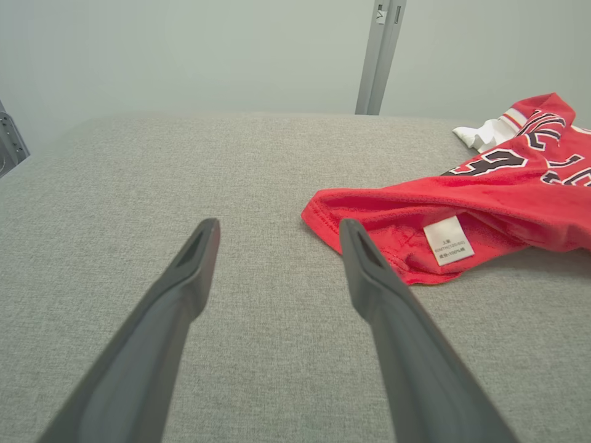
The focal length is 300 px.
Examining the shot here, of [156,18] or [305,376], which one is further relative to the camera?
[156,18]

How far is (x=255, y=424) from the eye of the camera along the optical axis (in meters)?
0.163

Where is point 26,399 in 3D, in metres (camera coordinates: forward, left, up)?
(0.154, 0.151, -0.101)

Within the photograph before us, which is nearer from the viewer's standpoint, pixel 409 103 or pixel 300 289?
pixel 300 289

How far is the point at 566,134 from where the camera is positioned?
321 millimetres

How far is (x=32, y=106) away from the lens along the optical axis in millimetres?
694

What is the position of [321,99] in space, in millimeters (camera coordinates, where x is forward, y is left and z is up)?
(759, -65, 304)

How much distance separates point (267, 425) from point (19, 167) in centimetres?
37.6

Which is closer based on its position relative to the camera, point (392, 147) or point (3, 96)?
point (392, 147)

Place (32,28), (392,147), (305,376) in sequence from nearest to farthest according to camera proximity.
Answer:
1. (305,376)
2. (392,147)
3. (32,28)

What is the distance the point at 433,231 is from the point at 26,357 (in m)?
0.284

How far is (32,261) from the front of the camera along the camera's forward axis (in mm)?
217

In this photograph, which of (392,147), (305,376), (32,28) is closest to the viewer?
(305,376)

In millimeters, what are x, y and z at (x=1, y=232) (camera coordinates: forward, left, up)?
(235, 255, -10)

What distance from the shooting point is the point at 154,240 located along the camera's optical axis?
239 mm

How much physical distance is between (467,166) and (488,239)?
0.102 m

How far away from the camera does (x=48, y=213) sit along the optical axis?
0.839ft

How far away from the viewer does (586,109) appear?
85.7cm

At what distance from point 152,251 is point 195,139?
188 mm

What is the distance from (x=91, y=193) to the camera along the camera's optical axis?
27.8 cm

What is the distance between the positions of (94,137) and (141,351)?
39.6 cm

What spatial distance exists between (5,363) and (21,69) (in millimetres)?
799

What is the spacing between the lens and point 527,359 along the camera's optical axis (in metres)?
0.199
